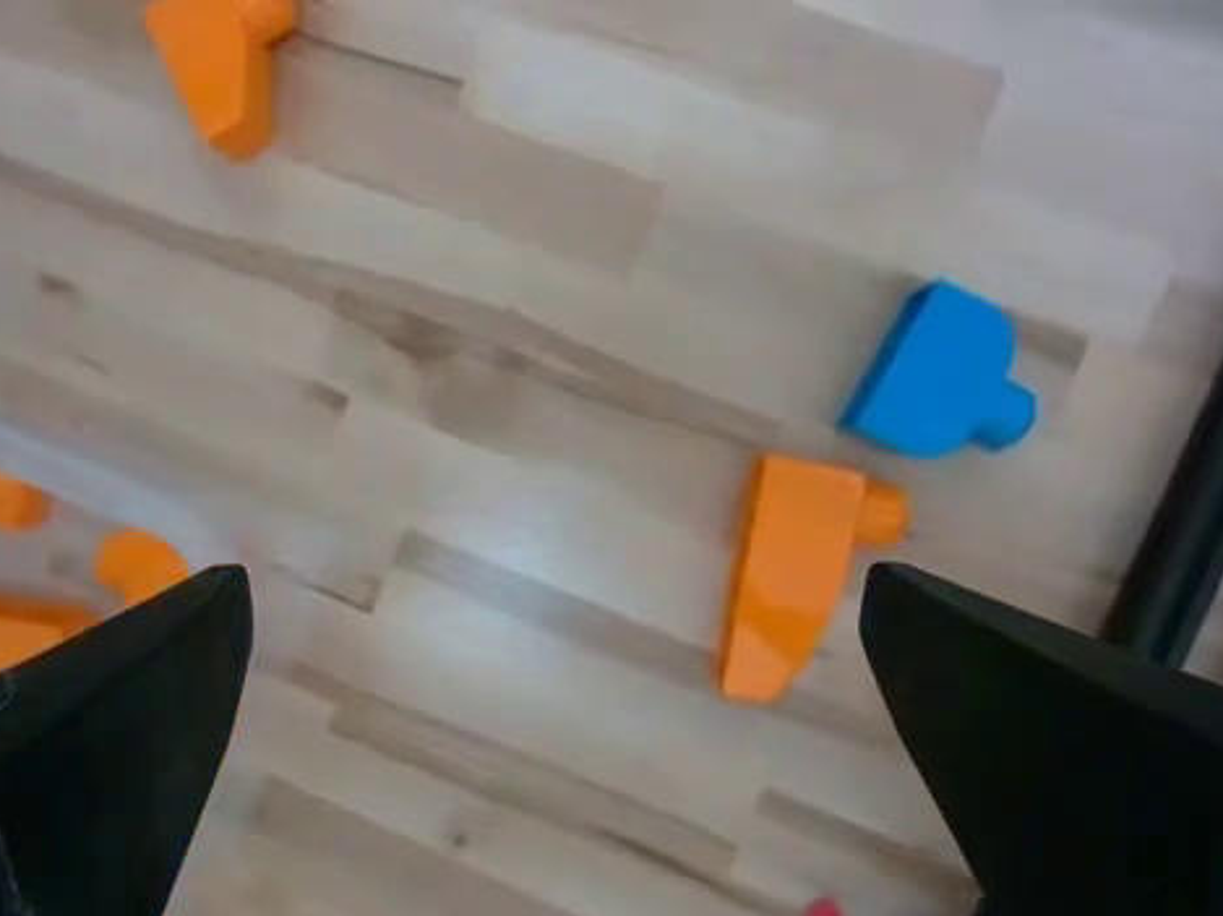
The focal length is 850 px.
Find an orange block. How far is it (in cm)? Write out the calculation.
Position in the image: (817, 510)
Edges: (798, 673), (833, 467)
Apparent size = sqrt((833 - 798)^2 + (673 - 467)^2) = 209 px
True size: about 8.0 cm
Distance = focal length * true size / apparent size = 850 * 8.0 / 209 = 32.5 cm
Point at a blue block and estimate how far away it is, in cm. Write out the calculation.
Position in the image: (937, 403)
Edges: (918, 456), (998, 306)
Apparent size = sqrt((998 - 918)^2 + (456 - 306)^2) = 170 px
True size: about 6.2 cm
Distance = focal length * true size / apparent size = 850 * 6.2 / 170 = 31.0 cm
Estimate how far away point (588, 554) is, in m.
0.366
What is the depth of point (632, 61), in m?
0.357
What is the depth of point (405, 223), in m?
0.373
